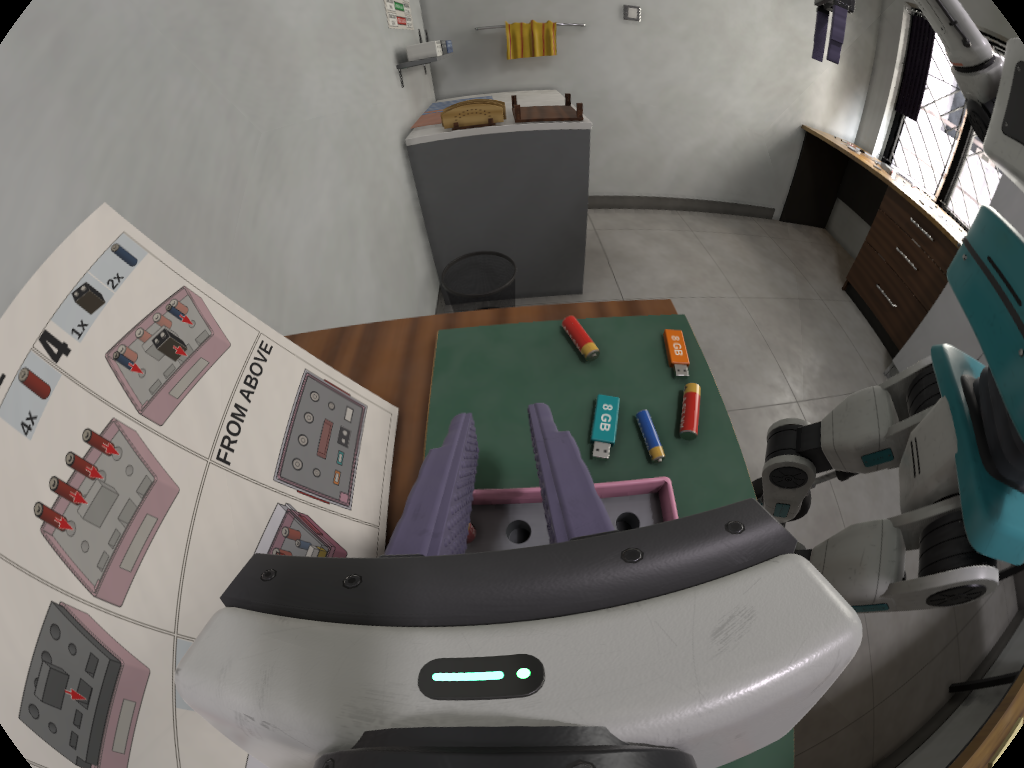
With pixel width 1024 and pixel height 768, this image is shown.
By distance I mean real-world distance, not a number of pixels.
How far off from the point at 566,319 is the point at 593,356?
48mm

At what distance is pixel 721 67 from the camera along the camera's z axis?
123.4 centimetres

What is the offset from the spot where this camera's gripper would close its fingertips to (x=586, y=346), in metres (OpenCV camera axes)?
(0.070, -0.058, 0.112)

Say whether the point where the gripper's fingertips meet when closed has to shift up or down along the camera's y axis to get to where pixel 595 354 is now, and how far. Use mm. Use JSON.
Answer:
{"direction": "up", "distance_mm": 51}

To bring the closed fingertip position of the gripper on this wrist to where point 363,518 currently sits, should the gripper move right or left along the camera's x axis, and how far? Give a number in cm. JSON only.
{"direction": "left", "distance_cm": 10.1}

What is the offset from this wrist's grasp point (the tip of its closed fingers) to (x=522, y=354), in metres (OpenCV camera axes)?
(0.015, -0.052, 0.130)

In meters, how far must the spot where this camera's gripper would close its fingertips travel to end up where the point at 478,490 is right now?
0.042

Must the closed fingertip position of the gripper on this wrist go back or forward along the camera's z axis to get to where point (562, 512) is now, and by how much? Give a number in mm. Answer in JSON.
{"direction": "back", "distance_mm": 106}

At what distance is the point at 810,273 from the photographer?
160.6cm

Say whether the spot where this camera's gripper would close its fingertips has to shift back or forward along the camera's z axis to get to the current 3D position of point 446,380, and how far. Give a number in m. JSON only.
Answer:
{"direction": "forward", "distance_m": 0.118}

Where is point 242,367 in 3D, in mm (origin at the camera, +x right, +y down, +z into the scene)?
(-176, -11, 198)

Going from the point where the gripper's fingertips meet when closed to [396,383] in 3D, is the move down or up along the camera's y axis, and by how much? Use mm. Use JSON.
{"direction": "up", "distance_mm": 25}

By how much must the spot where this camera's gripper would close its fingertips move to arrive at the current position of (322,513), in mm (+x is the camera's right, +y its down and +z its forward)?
(-120, 60, 5)

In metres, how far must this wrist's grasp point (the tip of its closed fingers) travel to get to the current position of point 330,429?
0.133

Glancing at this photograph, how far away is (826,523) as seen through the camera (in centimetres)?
84.5

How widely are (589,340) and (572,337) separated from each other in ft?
0.058

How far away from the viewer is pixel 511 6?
1079 millimetres

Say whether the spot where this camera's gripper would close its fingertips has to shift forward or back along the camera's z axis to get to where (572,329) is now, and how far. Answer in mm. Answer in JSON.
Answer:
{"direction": "forward", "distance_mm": 127}

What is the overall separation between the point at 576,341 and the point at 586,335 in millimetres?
11

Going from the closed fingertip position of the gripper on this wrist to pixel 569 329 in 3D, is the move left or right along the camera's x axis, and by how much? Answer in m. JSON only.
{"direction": "right", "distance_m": 0.058}
